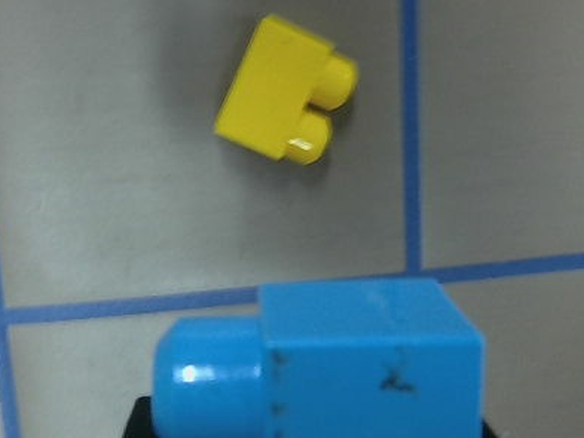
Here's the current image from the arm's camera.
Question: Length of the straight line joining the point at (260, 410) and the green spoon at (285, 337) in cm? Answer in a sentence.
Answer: I don't see a green spoon.

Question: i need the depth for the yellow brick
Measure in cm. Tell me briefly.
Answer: 34.3 cm, roughly.

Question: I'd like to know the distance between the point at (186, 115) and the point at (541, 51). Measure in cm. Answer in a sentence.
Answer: It comes to 20.0 cm.

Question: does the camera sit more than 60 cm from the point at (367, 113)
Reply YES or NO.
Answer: NO

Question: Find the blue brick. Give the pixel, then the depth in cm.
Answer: (357, 400), 11.7 cm

